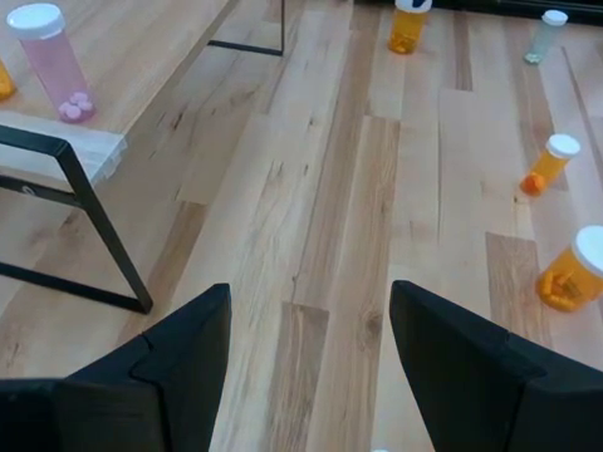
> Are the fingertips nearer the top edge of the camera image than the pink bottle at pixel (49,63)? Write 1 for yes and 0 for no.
0
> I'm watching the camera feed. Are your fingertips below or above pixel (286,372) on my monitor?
above
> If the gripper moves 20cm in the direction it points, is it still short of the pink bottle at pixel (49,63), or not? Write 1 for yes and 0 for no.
0
